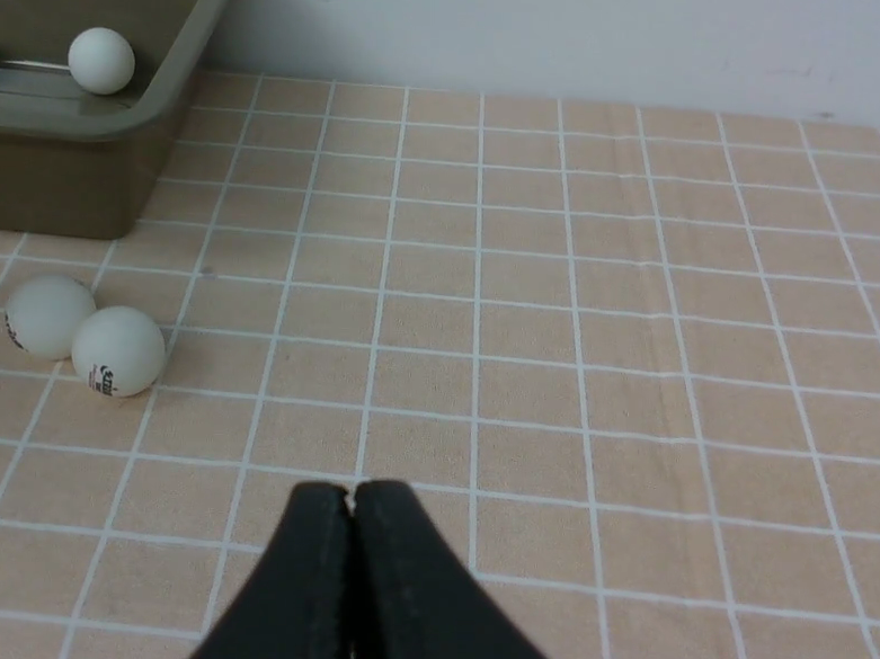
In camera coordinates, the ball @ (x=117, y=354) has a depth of 44 centimetres.
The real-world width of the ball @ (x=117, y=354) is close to 4 centimetres.
